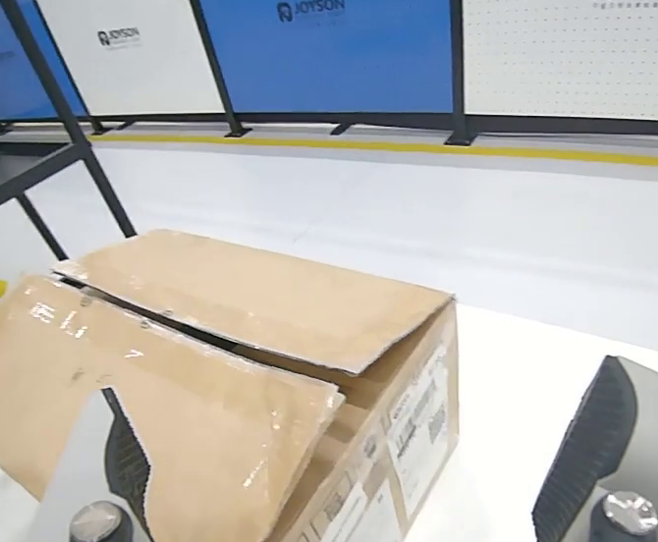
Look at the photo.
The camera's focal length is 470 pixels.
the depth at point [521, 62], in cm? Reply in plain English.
The camera sees point [521, 62] at a depth of 213.9 cm.
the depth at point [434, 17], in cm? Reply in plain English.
The camera sees point [434, 17] at a depth of 222.4 cm.
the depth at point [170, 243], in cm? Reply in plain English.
The camera sees point [170, 243] at a depth of 43.9 cm.
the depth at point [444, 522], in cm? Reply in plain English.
The camera sees point [444, 522] at a depth of 34.5 cm.
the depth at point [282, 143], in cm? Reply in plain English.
The camera sees point [282, 143] at a depth of 283.5 cm.
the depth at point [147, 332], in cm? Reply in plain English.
The camera sees point [147, 332] at a depth of 29.7 cm.
